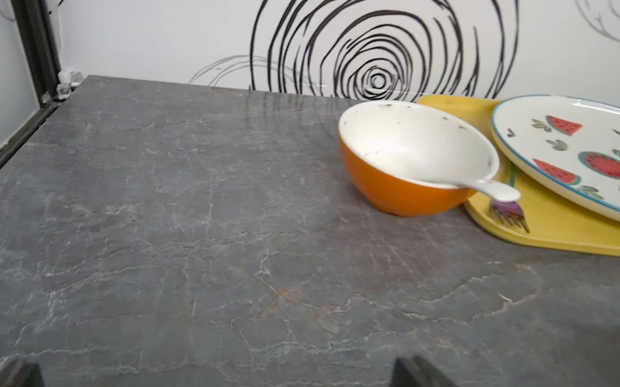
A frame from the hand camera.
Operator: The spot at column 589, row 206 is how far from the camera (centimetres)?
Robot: 36.9
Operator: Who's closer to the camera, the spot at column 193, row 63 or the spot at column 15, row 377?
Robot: spot at column 15, row 377
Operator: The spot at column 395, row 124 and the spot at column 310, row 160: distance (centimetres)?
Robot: 8.2
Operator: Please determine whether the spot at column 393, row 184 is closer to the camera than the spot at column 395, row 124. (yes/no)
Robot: yes
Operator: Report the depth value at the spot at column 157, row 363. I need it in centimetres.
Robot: 21.1
